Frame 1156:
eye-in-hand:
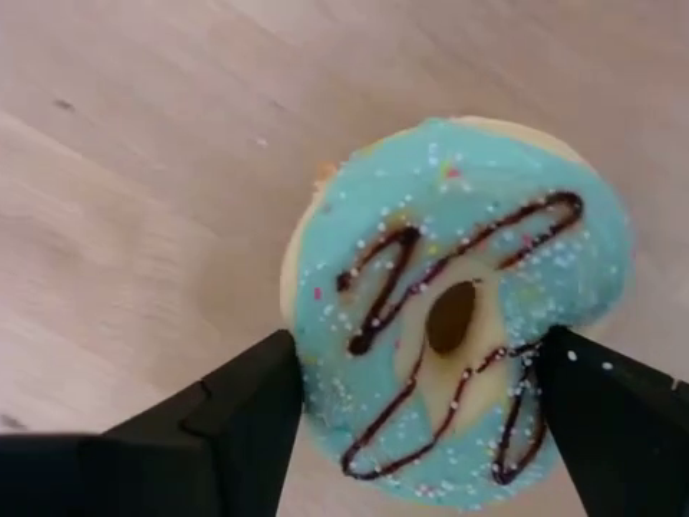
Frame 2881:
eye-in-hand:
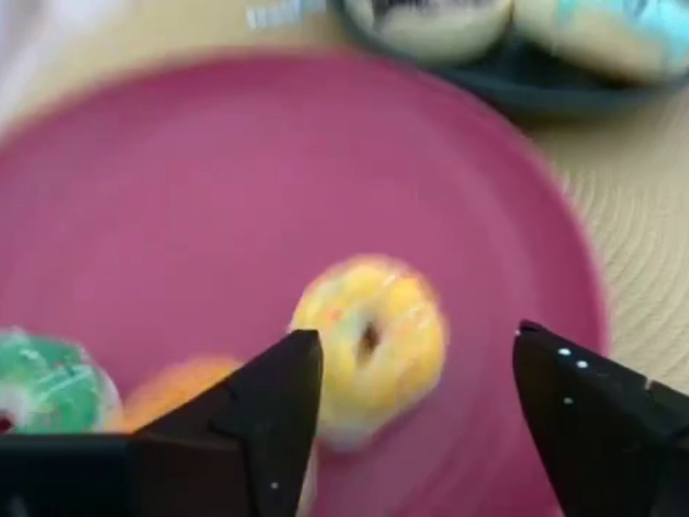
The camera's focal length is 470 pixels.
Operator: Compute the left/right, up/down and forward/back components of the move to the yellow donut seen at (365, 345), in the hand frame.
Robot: left 1.3 cm, down 0.7 cm and forward 1.0 cm
